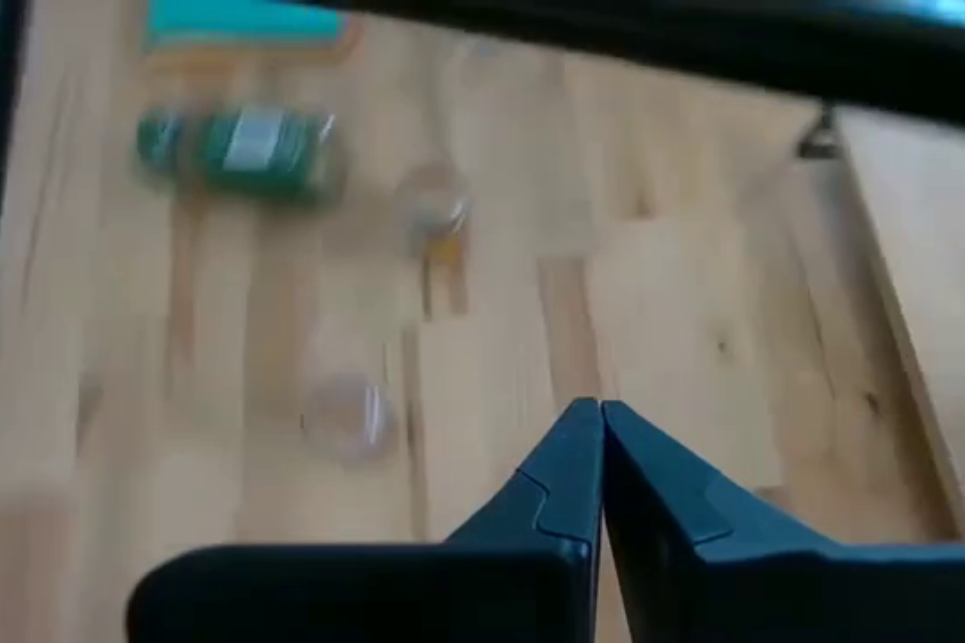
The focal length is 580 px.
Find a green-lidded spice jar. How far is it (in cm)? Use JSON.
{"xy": [260, 152], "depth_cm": 32.6}
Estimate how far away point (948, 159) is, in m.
0.37
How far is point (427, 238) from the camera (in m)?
0.37
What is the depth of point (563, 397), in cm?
34.8
